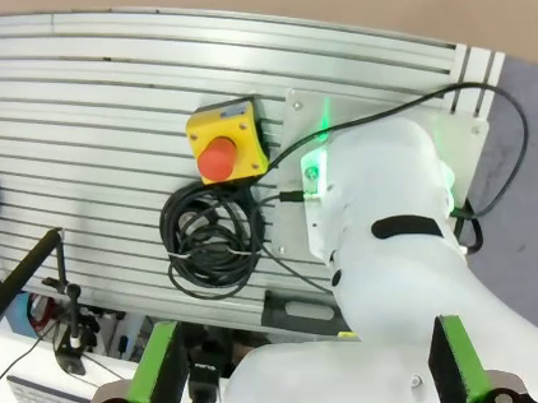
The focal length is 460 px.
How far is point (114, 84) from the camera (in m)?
0.519
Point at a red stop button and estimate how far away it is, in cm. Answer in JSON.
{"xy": [216, 162], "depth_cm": 45.7}
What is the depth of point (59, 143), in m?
0.564
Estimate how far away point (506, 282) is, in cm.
165.3
